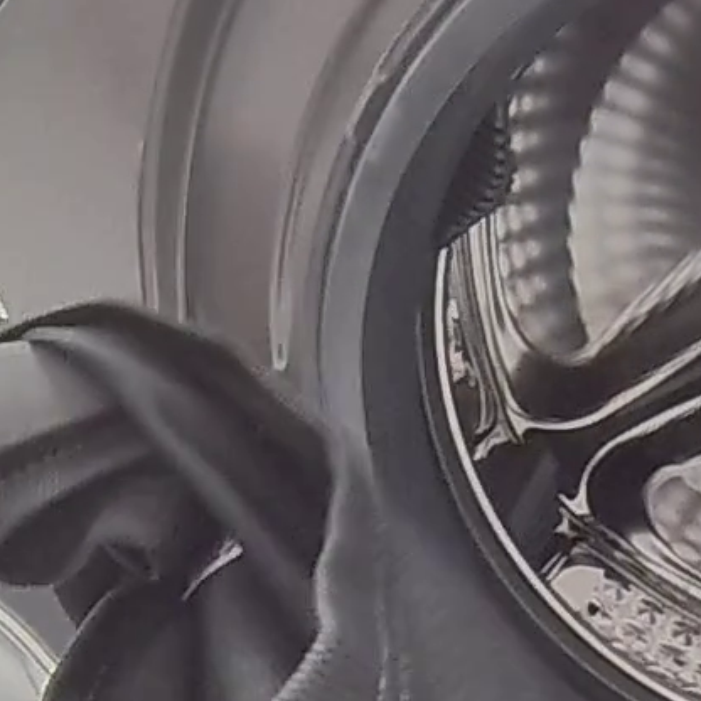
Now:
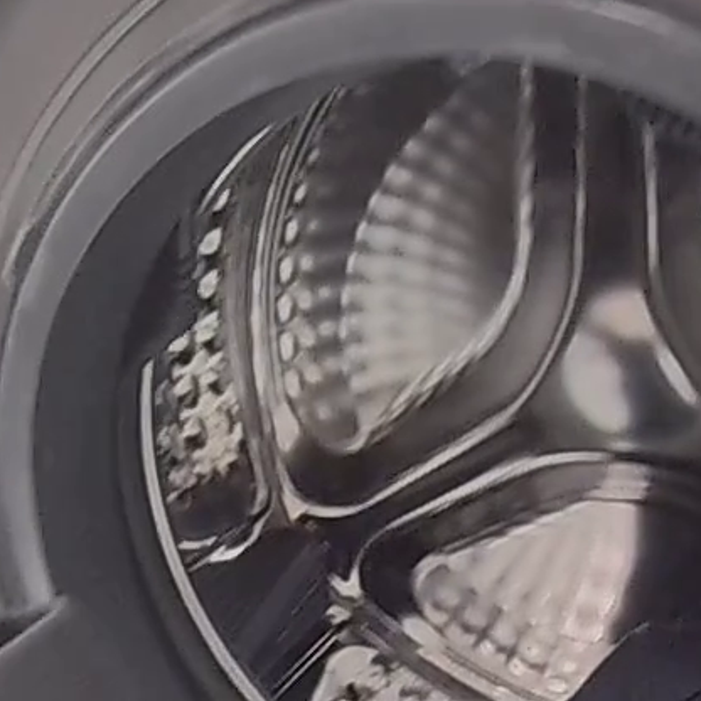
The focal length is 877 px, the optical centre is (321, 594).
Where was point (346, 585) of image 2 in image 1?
[574, 503]
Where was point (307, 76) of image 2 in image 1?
out of view
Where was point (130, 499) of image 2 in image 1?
[427, 392]
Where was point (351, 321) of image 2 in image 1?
[574, 235]
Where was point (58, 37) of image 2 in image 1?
out of view
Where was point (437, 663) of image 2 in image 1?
[669, 578]
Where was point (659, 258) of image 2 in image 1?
out of view
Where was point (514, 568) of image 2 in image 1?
out of view
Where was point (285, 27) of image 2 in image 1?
out of view
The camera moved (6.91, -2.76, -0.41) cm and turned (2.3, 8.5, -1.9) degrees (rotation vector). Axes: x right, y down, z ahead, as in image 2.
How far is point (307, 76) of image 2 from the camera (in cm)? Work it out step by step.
Same point in image 1: out of view, so can't triangulate
Depth by eye ≈ 17.5 cm
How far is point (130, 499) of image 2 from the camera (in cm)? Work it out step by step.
Same point in image 1: (427, 392)
Lens distortion: small
With the camera's turn undone = (427, 392) rotated by (-2.3, -8.5, 1.9) degrees = (302, 432)
Disparity in x = 302 - 130 = 172 px
Pixels from centre = 302 - 321 = -19 px
Depth = (focal length × move right - pixels from centre × move ahead) / disparity = (877 × 6.91 - (-19) × (-0.41)) / 172 = (6060.07 - 7.79) / 172 = 6052.28 / 172 = 35.2 cm
